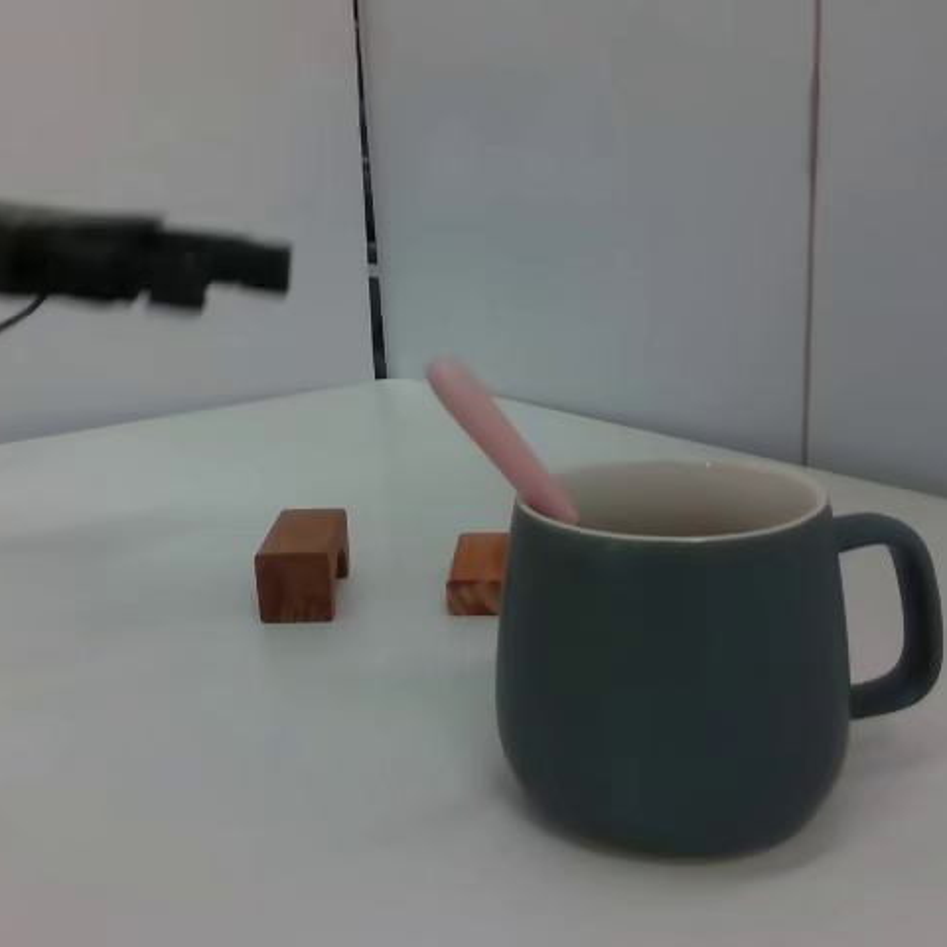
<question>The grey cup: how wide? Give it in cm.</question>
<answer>~12.2 cm.</answer>
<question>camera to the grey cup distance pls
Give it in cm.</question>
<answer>~27.8 cm.</answer>
